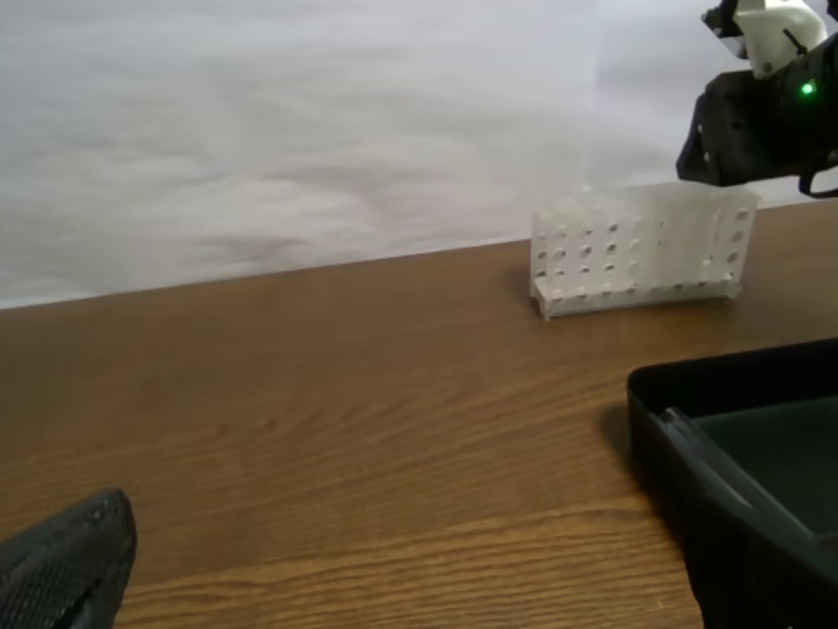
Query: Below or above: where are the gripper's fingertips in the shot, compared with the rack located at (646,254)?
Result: below
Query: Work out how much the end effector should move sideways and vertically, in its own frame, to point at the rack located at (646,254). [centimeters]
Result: right by 17.9 cm, then down by 9.2 cm
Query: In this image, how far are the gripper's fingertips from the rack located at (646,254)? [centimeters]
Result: approx 43.8 cm
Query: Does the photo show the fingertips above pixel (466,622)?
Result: yes
